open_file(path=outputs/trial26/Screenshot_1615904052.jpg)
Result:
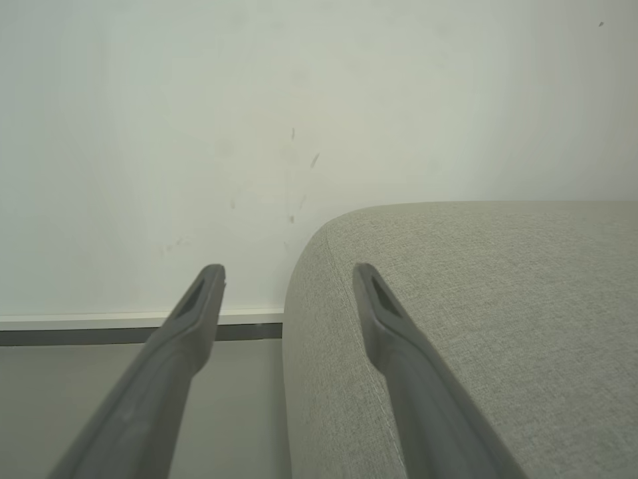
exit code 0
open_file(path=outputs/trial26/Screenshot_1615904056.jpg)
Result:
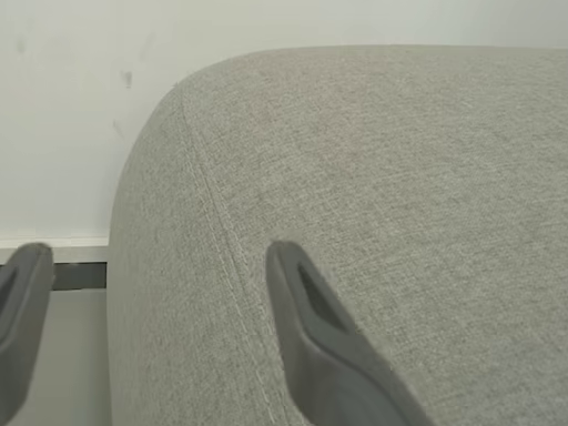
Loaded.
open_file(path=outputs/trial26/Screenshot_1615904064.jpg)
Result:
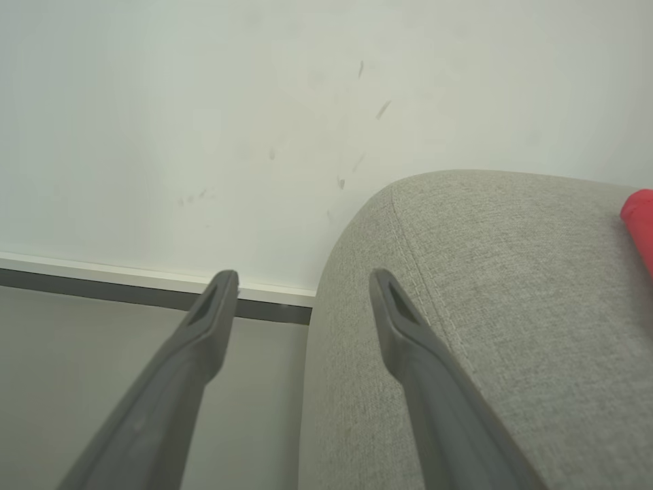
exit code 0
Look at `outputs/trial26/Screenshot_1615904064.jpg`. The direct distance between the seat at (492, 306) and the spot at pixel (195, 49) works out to 0.379 meters.
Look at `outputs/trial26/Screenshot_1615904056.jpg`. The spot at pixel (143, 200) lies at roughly 0.282 meters from the camera.
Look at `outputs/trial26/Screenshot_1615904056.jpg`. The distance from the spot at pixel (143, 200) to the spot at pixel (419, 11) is 0.344 meters.
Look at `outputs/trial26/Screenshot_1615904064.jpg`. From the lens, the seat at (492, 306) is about 0.128 meters away.
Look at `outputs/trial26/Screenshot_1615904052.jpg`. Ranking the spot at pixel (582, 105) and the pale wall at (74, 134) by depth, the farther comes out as the spot at pixel (582, 105).
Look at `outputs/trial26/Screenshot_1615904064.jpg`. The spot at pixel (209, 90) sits 0.372 meters from the camera.
